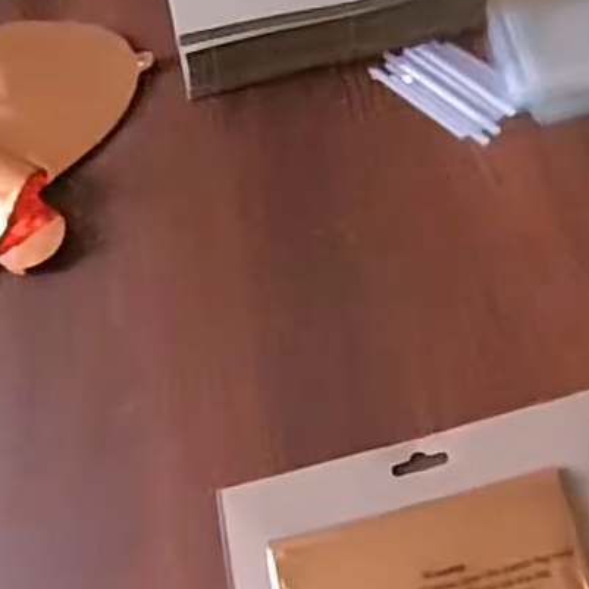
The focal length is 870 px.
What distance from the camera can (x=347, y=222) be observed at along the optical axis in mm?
502

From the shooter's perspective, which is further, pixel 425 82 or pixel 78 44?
pixel 78 44

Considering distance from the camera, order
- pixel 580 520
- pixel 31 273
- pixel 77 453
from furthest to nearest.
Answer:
pixel 31 273 → pixel 77 453 → pixel 580 520

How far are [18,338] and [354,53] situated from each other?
0.260 metres

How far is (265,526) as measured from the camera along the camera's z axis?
425 mm

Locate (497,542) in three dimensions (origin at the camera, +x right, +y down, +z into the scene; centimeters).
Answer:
(9.3, 11.3, 39.4)

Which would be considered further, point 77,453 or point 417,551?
point 77,453

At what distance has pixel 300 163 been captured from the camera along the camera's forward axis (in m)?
0.526

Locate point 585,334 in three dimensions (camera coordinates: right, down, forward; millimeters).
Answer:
(154, 21, 446)

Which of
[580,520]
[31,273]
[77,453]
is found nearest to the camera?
[580,520]

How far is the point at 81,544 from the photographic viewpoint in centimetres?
43.8

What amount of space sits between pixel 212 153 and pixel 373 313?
147 millimetres

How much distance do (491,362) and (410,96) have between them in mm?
180

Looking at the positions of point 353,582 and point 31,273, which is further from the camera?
point 31,273

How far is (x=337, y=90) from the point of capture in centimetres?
54.5

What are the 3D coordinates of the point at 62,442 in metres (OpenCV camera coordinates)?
(-0.113, 0.073, 0.461)

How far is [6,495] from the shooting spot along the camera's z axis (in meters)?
0.454

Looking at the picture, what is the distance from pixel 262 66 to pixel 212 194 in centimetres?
9.2

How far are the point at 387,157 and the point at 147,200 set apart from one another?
0.469 feet

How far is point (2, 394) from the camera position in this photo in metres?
0.480

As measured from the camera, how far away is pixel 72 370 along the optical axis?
18.96 inches

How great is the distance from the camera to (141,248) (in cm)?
51.3
